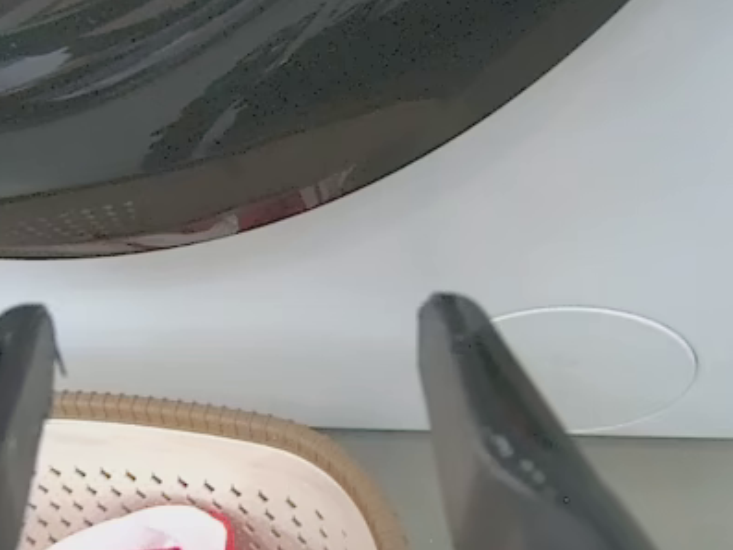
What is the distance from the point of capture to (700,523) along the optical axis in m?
0.48

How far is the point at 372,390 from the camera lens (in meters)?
0.44

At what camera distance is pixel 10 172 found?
0.28 m

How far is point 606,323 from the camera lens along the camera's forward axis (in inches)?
15.14

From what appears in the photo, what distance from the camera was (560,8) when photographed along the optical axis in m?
0.22

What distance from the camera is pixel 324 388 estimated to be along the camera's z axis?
44.0 cm

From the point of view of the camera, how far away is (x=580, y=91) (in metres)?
0.28

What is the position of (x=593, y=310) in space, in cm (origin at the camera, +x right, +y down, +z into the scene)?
(8.8, 1.3, 37.7)

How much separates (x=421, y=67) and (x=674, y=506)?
33.1 centimetres

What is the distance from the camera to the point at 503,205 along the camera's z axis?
322 mm

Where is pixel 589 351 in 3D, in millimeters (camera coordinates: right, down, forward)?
(91, 31, 403)

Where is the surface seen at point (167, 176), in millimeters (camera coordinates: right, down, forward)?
(-61, -30, 276)

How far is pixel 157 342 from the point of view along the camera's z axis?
0.41 m
